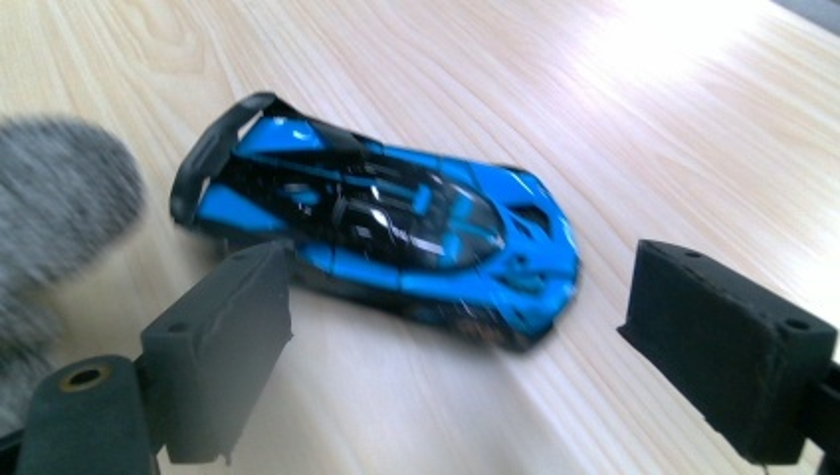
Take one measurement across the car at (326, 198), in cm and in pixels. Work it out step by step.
Real size ≈ 15.1 cm
Edges: (189, 154), (575, 279)
Size in pixels = √((575 - 189)² + (279 - 154)²) = 406 px
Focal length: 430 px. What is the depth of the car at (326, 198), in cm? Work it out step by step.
Depth = focal length × real size / size in pixels = 430 × 15.1 / 406 = 16.0 cm
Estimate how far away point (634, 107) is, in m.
0.230
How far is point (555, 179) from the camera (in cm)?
20.2
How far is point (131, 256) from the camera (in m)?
0.173
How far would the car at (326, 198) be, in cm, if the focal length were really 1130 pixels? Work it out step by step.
Depth = focal length × real size / size in pixels = 1130 × 15.1 / 406 = 42.0 cm
